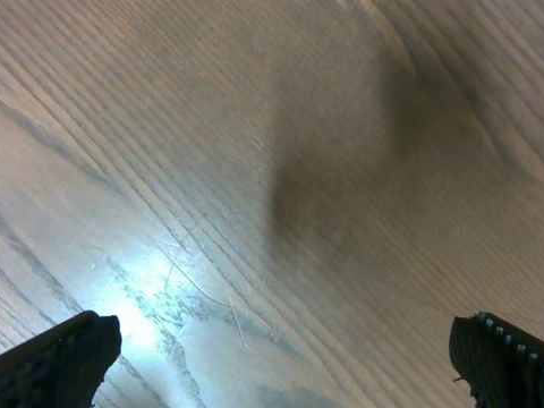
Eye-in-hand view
<question>What distance is point (51,109) from the camera at?
A. 0.67m
B. 0.23m
C. 0.39m
D. 0.13m</question>
<answer>B.</answer>
<question>Estimate the camera's range to point (48,138).
A. 0.23m
B. 0.41m</question>
<answer>A.</answer>
<question>Estimate the camera's range to point (296,384).
A. 0.23m
B. 0.16m</question>
<answer>A.</answer>
<question>Find the real distance, not the image one, between point (48,138) and point (51,109). Round it.</question>
<answer>0.02m.</answer>
<question>How far does point (483,85) sit from point (207,223)?
A. 0.20m
B. 0.10m</question>
<answer>A.</answer>
<question>distance from camera to point (319,52)?
A. 0.08m
B. 0.14m
C. 0.05m
D. 0.23m</question>
<answer>D.</answer>
<question>From this vantage point, how far off is point (127,177)?
A. 0.11m
B. 0.23m</question>
<answer>B.</answer>
<question>Give an estimate of the distance between point (296,384) and point (127,177).
A. 0.17m
B. 0.09m</question>
<answer>A.</answer>
